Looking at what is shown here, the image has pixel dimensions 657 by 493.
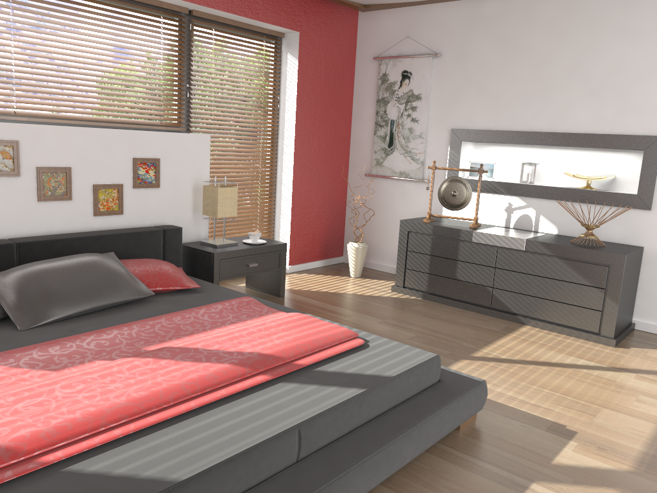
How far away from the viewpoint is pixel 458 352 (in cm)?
343

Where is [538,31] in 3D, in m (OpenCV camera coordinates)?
(1.60, -1.64, 4.34)

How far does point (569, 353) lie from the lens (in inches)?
139

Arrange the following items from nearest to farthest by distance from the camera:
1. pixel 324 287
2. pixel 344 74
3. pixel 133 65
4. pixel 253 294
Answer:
pixel 133 65 < pixel 253 294 < pixel 324 287 < pixel 344 74

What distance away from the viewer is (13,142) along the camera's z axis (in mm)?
3155

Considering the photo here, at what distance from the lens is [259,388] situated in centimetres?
206

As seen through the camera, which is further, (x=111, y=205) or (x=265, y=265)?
(x=265, y=265)

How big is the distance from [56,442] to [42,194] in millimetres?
2155

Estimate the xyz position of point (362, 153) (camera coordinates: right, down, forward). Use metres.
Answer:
(0.33, -0.91, 5.53)

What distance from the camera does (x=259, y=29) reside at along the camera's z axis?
185 inches

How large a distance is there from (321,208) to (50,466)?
4083 mm

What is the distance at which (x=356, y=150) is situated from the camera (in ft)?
18.3

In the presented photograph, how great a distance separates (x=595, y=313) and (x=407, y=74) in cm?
261

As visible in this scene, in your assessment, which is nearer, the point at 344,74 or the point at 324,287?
the point at 324,287

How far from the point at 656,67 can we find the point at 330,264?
3.16 meters

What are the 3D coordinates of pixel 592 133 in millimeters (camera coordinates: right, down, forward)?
(1937, -831, 4174)

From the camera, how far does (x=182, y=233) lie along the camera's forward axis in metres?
4.13

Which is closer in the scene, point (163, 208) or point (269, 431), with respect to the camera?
point (269, 431)

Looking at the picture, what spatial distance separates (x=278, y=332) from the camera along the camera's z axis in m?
2.52

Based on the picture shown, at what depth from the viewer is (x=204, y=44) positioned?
4.42 metres

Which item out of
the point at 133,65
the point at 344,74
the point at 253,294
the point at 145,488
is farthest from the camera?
the point at 344,74

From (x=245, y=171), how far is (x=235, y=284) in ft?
3.16

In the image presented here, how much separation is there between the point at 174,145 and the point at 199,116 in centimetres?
56
